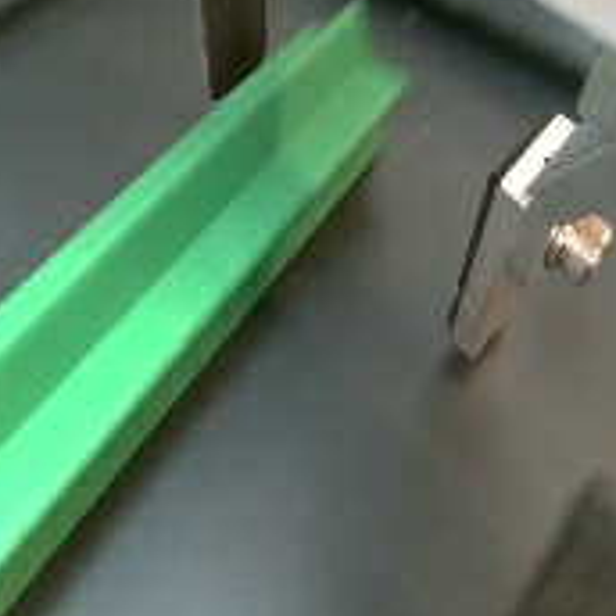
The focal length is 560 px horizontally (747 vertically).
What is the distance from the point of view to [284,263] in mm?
143

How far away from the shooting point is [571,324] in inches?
5.52

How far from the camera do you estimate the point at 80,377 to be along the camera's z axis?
4.05 inches

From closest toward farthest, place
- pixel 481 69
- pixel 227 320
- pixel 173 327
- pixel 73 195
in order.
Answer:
pixel 173 327
pixel 227 320
pixel 73 195
pixel 481 69

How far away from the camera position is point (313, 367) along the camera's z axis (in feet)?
0.433

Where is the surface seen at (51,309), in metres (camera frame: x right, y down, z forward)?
(-0.045, 0.000, 0.097)

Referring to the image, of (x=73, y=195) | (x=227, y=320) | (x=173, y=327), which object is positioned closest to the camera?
(x=173, y=327)

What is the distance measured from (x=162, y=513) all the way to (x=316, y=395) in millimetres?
38

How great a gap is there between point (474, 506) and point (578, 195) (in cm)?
5.1

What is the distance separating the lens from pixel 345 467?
4.74 inches

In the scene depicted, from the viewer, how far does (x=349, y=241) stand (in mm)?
152

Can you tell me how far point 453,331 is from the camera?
0.130 meters

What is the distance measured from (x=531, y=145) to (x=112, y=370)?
0.284 ft

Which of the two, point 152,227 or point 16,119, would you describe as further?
point 16,119

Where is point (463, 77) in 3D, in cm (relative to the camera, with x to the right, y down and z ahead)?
(5.3, -5.9, 19.0)

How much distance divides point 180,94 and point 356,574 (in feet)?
0.415

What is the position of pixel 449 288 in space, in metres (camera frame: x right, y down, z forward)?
(0.036, -0.004, 0.145)

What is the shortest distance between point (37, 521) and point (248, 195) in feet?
0.214

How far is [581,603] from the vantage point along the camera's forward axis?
0.078 metres

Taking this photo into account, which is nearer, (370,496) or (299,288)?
(370,496)

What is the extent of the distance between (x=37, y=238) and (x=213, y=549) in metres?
0.083

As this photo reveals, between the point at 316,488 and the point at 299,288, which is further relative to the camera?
the point at 299,288

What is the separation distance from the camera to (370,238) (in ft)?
0.501
